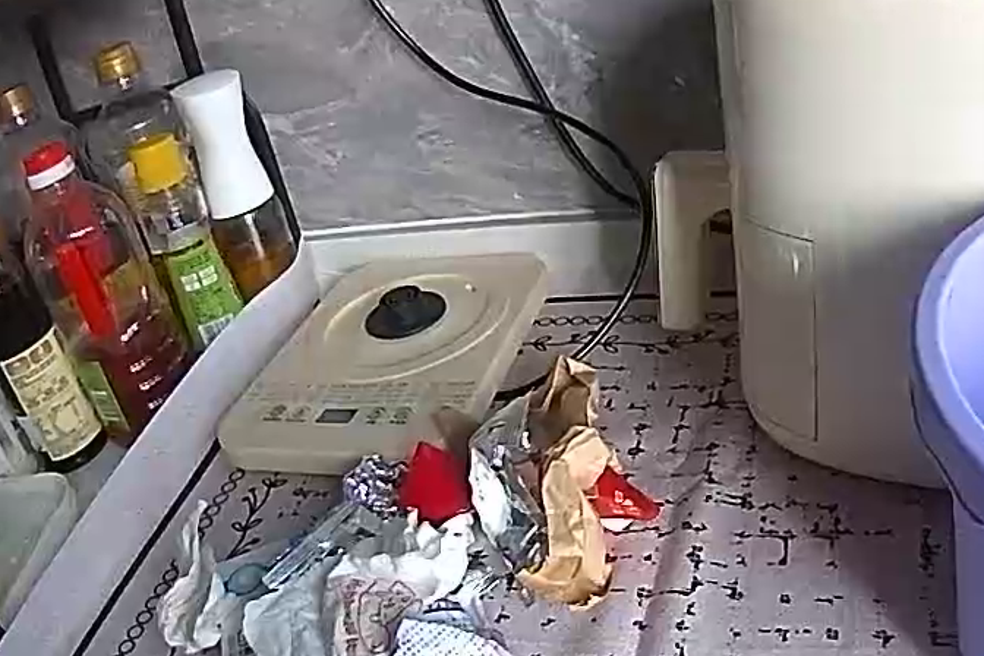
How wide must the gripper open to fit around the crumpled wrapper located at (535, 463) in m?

0.054 m

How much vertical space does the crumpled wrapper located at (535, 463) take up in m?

0.078 m

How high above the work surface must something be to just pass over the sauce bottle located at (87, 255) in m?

0.190 m

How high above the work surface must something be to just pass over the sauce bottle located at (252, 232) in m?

0.204 m

